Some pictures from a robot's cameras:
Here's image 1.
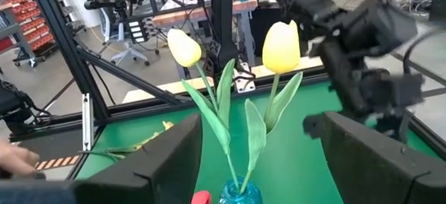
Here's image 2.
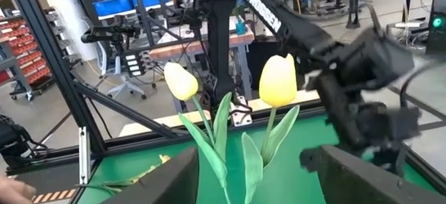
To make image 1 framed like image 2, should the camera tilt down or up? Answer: up
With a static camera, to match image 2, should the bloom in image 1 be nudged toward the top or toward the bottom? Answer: toward the bottom
